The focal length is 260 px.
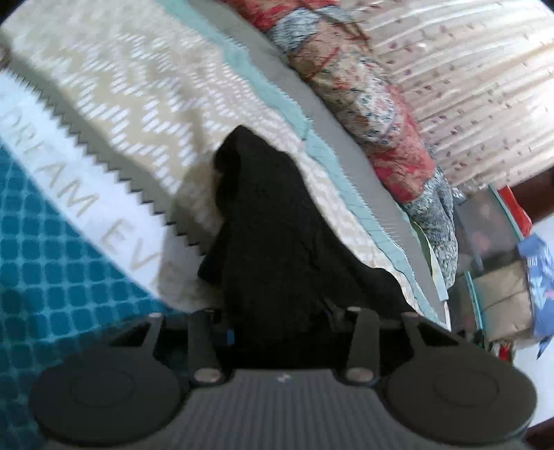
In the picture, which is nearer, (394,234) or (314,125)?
(314,125)

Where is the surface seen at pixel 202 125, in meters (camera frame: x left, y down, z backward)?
(0.065, -0.091, -0.187)

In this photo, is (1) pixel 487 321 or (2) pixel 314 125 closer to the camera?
(2) pixel 314 125

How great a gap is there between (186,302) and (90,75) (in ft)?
0.578

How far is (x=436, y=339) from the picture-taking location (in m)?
0.075

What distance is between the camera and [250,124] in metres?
0.261

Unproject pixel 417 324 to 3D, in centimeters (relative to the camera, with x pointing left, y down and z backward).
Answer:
(-4.8, 3.1, -8.0)

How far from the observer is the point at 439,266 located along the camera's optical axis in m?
0.867

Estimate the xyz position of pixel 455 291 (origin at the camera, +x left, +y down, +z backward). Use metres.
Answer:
(-0.806, 0.255, -1.001)

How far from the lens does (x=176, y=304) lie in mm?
125

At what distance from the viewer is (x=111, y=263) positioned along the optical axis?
104 millimetres

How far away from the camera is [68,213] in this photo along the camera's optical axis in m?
0.092

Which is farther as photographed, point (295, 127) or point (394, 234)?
point (394, 234)

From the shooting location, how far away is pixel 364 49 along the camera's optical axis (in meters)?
0.685

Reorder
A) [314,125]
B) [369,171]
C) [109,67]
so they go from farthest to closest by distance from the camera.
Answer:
1. [369,171]
2. [314,125]
3. [109,67]

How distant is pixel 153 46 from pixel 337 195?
1.088 feet

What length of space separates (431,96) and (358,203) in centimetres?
109.8

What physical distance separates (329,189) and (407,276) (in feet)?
1.007

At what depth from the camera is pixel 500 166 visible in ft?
3.884

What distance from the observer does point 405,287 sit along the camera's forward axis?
483mm

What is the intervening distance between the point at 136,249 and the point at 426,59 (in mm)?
1418

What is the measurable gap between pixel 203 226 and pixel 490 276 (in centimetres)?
126.2

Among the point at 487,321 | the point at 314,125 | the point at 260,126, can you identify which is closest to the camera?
the point at 260,126
